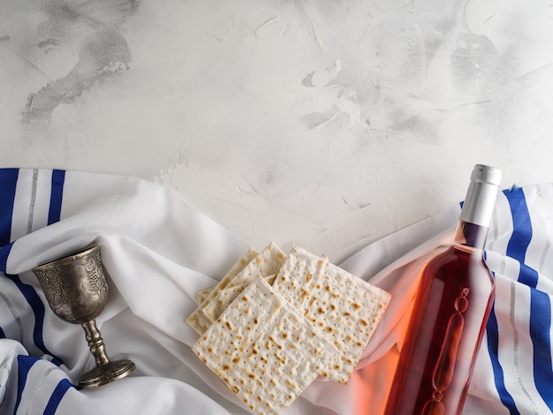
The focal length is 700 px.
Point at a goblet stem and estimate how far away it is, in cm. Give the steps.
Location: (95, 343)
Endpoints: (87, 321), (103, 364)
Size in the image = sqrt((103 - 87)^2 + (364 - 321)^2) = 46 px
Physical size ≈ 4.7 cm
Distance from the camera = focal length * physical size / size in the image = 700 * 4.7 / 46 = 71.5 cm
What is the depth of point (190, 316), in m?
0.730
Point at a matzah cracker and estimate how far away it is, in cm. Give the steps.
Location: (333, 305)
Endpoints: (292, 250), (365, 347)
Size in the image = sqrt((365 - 292)^2 + (347 - 250)^2) = 121 px
Physical size ≈ 12.5 cm
Distance from the camera = focal length * physical size / size in the image = 700 * 12.5 / 121 = 72.3 cm
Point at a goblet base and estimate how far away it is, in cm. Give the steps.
Location: (106, 373)
Endpoints: (79, 383), (133, 363)
Size in the image = sqrt((133 - 79)^2 + (383 - 363)^2) = 58 px
Physical size ≈ 5.9 cm
Distance from the camera = focal length * physical size / size in the image = 700 * 5.9 / 58 = 71.2 cm
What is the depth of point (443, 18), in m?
0.765
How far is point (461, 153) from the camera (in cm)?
77.7
